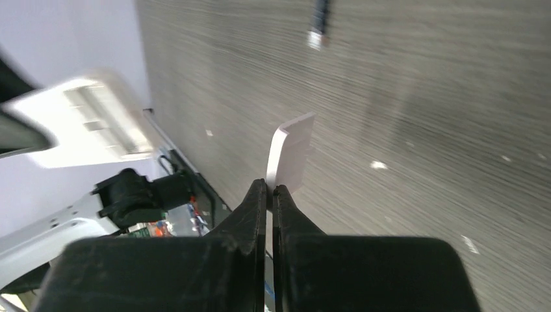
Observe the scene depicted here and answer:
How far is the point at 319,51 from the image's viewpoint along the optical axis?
0.194 meters

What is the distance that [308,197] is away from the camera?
252 mm

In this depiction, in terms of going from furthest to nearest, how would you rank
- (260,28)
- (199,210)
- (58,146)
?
(199,210) > (260,28) > (58,146)

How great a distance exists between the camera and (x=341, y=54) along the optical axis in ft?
0.589

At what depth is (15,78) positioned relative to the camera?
0.190 m

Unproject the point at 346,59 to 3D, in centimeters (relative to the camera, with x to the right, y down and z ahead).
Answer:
(4.4, -6.2, 17.8)

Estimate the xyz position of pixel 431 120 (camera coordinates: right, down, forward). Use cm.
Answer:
(8.0, -1.9, 14.5)

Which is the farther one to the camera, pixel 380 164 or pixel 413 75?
pixel 380 164

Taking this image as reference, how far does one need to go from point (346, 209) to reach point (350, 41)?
120 mm

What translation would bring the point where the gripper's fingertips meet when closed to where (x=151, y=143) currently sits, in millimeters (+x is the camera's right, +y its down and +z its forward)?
(-66, -24, 3)

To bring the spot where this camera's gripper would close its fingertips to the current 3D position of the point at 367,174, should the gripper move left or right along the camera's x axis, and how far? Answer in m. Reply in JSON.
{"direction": "right", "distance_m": 0.064}

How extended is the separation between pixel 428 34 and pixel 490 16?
0.025m

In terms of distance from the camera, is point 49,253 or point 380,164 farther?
point 49,253

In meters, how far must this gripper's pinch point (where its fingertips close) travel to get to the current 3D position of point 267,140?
0.136

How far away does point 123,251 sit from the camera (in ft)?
0.109

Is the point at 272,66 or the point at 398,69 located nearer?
the point at 398,69

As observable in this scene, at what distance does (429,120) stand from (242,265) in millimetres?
137

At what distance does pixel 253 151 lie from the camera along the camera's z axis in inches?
12.26

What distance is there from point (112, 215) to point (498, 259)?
1.542 ft

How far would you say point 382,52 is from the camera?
15.7 cm

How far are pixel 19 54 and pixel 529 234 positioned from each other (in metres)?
0.772

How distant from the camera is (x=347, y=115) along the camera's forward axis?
19.0cm

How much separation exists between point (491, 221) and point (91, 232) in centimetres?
49.7

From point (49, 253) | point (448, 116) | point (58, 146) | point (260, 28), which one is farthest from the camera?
point (49, 253)

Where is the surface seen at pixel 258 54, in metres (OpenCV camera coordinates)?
(-0.017, -0.092, 0.253)

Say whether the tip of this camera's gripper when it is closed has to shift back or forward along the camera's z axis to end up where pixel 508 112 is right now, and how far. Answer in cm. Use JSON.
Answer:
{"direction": "back", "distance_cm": 3.1}

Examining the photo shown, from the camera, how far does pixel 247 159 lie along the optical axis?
329 millimetres
